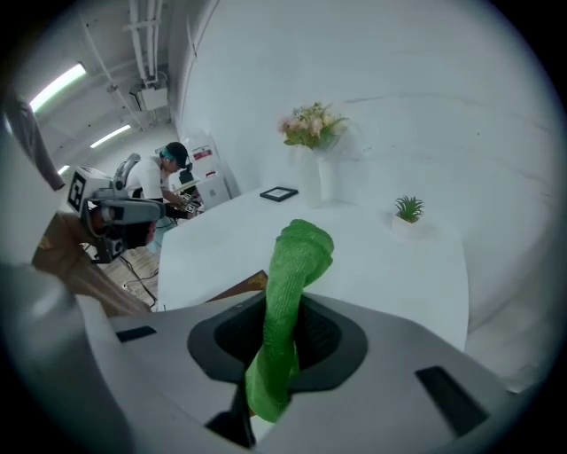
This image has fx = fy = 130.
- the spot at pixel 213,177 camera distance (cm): 123
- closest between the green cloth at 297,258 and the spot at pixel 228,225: green cloth at 297,258
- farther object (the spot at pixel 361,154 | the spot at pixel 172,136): spot at pixel 172,136
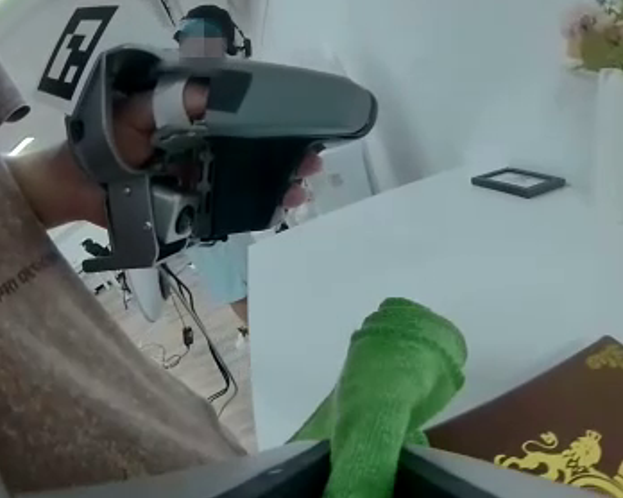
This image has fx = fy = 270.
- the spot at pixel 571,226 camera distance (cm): 27
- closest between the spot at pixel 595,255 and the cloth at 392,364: cloth at 392,364
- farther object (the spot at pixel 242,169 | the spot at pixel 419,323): spot at pixel 242,169
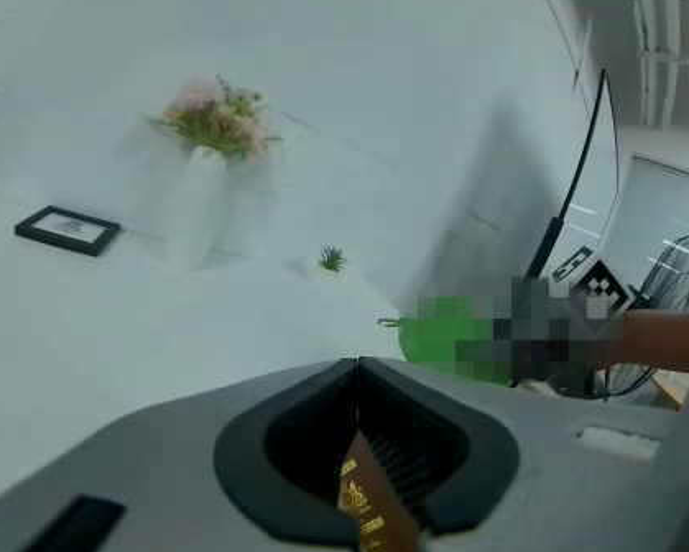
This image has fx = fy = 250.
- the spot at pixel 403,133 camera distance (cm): 55
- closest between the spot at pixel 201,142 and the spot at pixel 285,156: spot at pixel 201,142
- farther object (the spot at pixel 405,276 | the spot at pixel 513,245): spot at pixel 513,245
